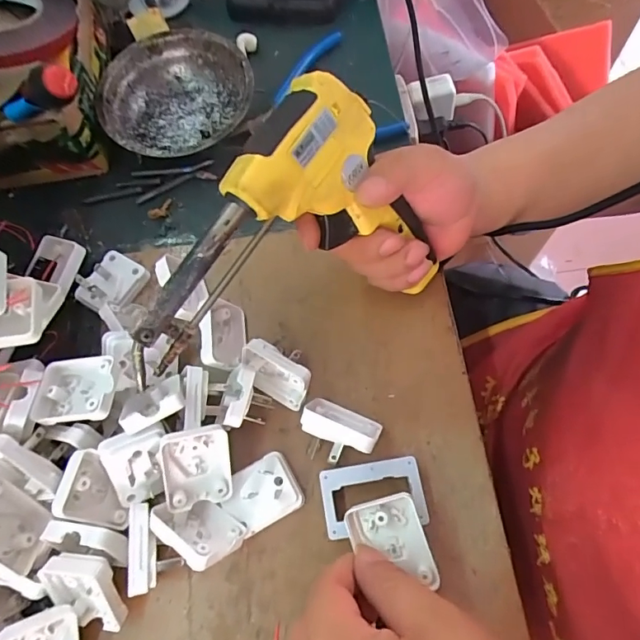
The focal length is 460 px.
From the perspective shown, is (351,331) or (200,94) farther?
(200,94)

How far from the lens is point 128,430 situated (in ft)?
0.882

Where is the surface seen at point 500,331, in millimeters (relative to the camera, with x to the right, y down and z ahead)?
(173, 11, 440)

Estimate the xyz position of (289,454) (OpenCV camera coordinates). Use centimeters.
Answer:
(-2.0, 9.0, 30.7)

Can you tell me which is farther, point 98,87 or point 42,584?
point 98,87

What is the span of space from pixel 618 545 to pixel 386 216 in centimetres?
20.4

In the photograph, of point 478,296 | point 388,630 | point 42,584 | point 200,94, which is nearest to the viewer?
point 388,630

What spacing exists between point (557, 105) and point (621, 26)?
1.840 ft

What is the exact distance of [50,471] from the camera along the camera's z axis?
266mm

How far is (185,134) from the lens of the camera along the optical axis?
0.390m

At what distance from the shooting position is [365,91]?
17.77 inches

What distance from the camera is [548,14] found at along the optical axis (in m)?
0.990

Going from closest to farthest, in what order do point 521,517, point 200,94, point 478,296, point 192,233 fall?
point 521,517 < point 192,233 < point 200,94 < point 478,296

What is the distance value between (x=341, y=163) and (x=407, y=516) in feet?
0.648

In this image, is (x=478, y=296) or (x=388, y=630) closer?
(x=388, y=630)

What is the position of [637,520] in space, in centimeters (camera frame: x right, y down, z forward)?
(13.5, 8.5, 19.6)

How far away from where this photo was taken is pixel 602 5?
0.994 m

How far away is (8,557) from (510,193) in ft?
1.252

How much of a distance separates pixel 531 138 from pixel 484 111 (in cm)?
21.8

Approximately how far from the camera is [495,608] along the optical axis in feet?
0.863

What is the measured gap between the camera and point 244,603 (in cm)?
27.6

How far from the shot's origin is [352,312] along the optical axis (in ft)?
1.115

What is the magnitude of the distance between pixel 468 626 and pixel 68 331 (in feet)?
1.049
